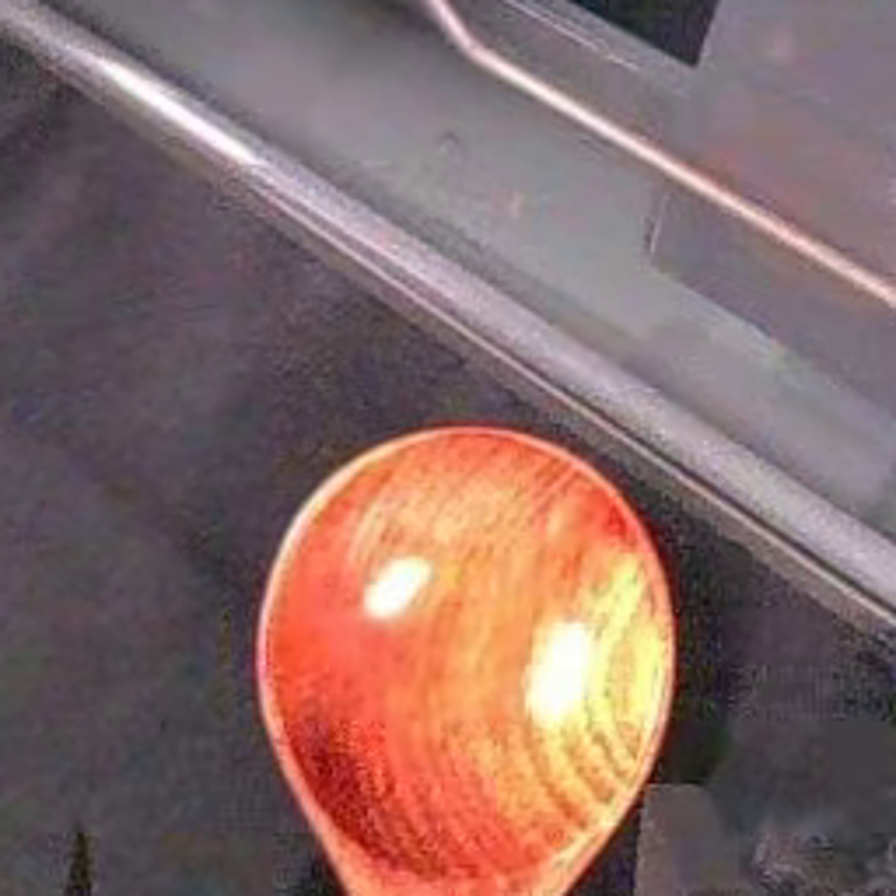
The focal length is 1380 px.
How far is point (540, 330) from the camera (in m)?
0.227
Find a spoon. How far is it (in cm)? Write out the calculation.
Location: (463, 628)
Opposite edges: (310, 816), (670, 701)
Apparent size = √((670 - 310)² + (816 - 701)²) = 378 px
Physical size ≈ 5.4 cm
Distance = focal length × physical size / apparent size = 1380 × 5.4 / 378 = 19.7 cm
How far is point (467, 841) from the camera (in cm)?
19.9
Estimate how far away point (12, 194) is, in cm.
26.7
